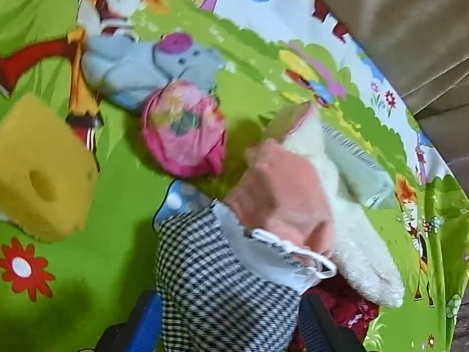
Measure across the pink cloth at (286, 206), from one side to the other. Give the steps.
Actual size ≈ 5.0 cm
Opposite edges: (273, 233), (310, 162)
Apparent size = √((310 − 273)² + (233 − 162)²) = 80 px
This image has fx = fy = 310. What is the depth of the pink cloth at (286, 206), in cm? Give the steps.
Distance from the camera = focal length × actual size / apparent size = 310 × 5.0 / 80 = 19.4 cm
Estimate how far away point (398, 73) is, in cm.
54.9
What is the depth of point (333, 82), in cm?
49.5
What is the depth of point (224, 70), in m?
0.307
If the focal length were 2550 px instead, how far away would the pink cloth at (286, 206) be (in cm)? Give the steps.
Distance from the camera = focal length × actual size / apparent size = 2550 × 5.0 / 80 = 159.4 cm
